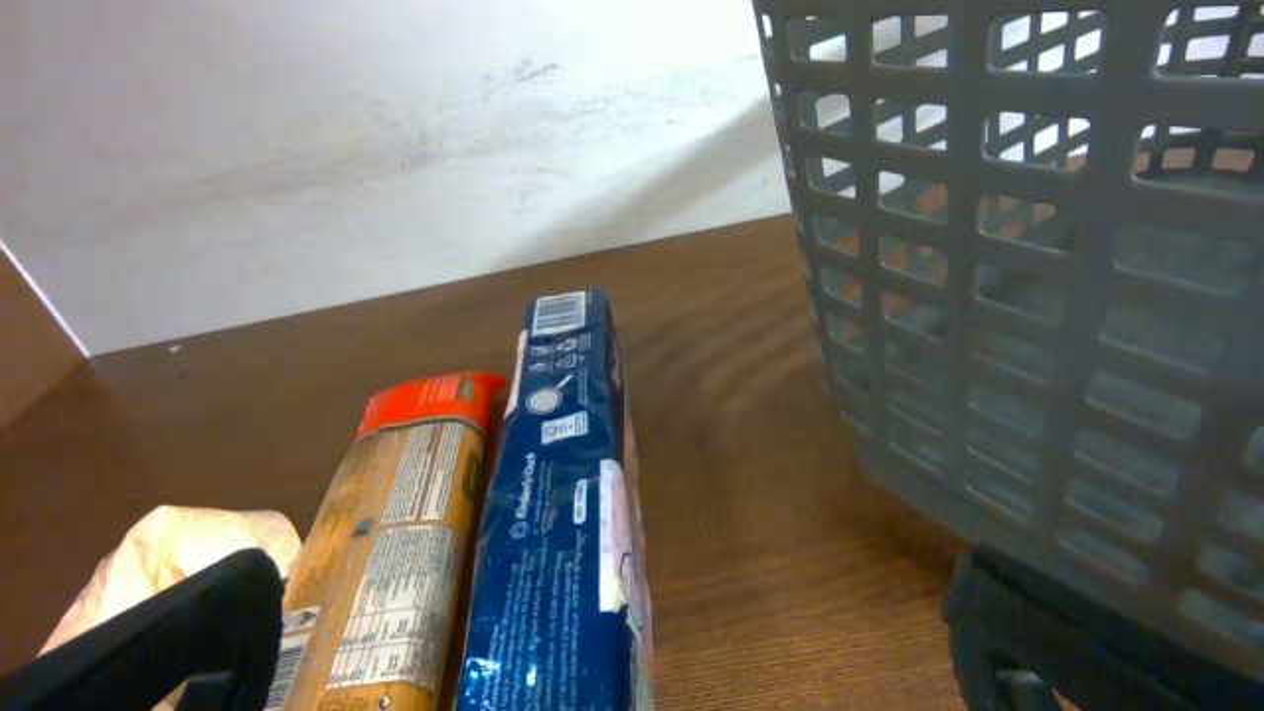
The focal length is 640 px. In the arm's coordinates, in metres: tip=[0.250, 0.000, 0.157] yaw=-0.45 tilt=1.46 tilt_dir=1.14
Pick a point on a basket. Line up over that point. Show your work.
Basket: at (1024, 395)
Spot straight below the gripper: below the image
Error right in the image ~ 0.113 m
Error up in the image ~ 0.099 m
Image right, in the arm's axes = (cos(yaw), sin(yaw)) = (cos(-0.45), sin(-0.45)) = (0.900, -0.435)
Image up, in the arm's axes = (-sin(yaw), cos(yaw)) = (0.435, 0.900)
Move = error right * image right + error up * image up = 0.113 * (0.900, -0.435) + 0.099 * (0.435, 0.900) = (0.145, 0.040) m
Target = tip + move = (0.250, 0.000) + (0.145, 0.040) = (0.395, 0.040) m
Length of the move = sqrt(0.145**2 + 0.040**2) = 0.150 m
Already lined up (within 0.02 m)? 0.150 >= 0.02, so no
